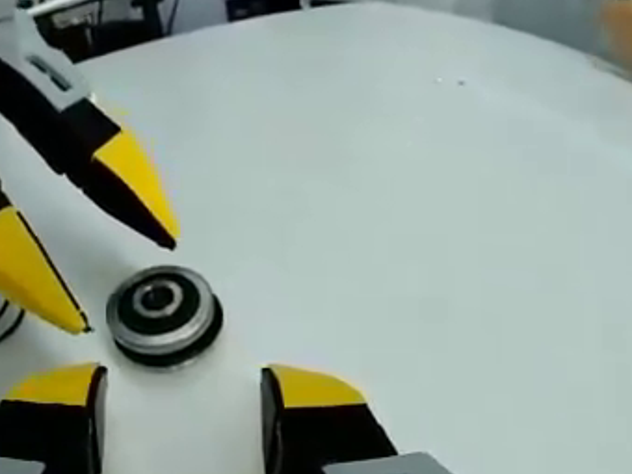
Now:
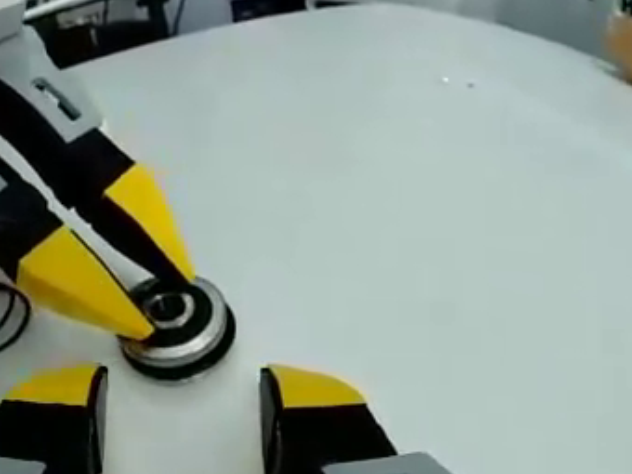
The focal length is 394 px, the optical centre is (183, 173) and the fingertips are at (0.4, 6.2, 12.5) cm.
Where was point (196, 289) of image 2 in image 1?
[183, 278]
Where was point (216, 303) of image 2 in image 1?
[203, 293]
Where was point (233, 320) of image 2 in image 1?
[220, 309]
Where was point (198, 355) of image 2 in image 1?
[186, 343]
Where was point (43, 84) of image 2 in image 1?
[36, 60]
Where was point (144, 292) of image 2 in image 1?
[135, 284]
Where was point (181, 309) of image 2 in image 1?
[169, 299]
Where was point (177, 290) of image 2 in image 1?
[166, 280]
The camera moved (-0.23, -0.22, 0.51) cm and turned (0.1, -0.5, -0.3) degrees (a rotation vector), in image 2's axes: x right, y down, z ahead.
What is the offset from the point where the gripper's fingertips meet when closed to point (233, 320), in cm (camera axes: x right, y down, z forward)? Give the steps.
Match in image 1: (220, 309)
Lens distortion: too large to triangulate
Depth by eye ≈ 13.7 cm
Right of the camera ≈ 1.8 cm
Down from the camera ≈ 5.4 cm
Offset = (right, down, depth) - fingertips = (1.8, 5.4, 13.7) - (0.4, 6.2, 12.5) = (1.4, -0.8, 1.2) cm
Between the fingers? maybe
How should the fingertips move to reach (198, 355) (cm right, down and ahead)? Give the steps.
Match in image 1: (186, 343)
Lens distortion: too large to triangulate
Depth by eye ≈ 12.3 cm
Right of the camera ≈ 0.5 cm
Down from the camera ≈ 6.2 cm
Offset = (right, down, depth) - fingertips = (0.5, 6.2, 12.3) - (0.4, 6.2, 12.5) = (0.1, 0.0, -0.2) cm
Between the fingers? yes
